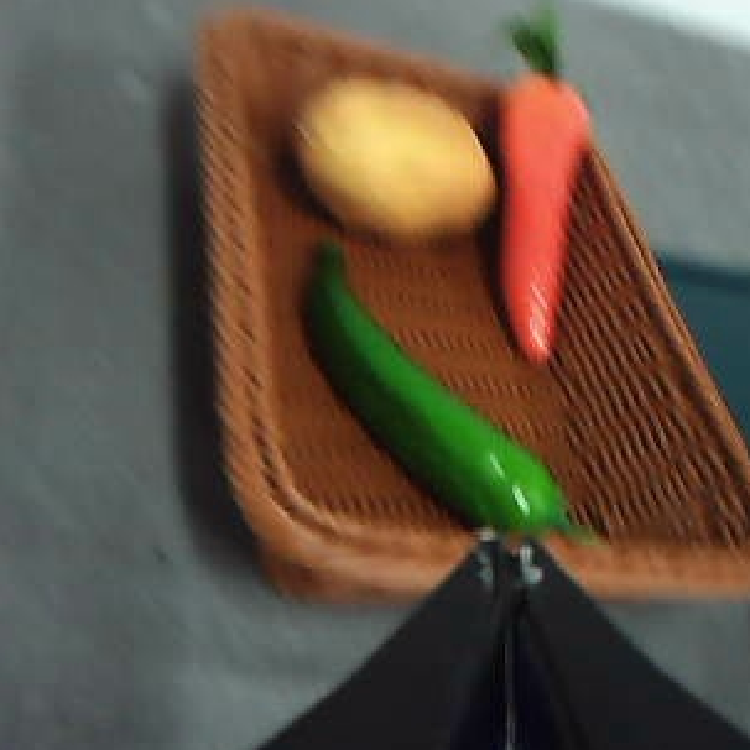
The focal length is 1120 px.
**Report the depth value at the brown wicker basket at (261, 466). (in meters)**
0.305 m

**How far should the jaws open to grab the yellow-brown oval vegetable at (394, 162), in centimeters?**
6.3 cm

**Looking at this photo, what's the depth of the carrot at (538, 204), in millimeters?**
487 mm

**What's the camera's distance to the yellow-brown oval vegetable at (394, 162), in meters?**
0.450 m

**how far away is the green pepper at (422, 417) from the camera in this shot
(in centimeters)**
38.2 cm

